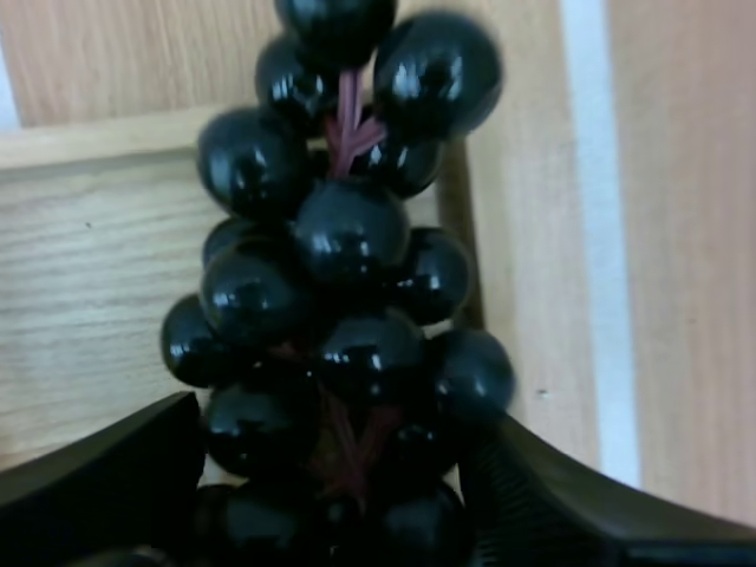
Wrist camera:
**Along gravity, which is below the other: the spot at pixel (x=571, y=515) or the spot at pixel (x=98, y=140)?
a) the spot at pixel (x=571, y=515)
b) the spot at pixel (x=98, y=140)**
b) the spot at pixel (x=98, y=140)

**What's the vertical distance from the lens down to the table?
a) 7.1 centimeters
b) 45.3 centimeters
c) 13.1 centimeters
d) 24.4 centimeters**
c) 13.1 centimeters

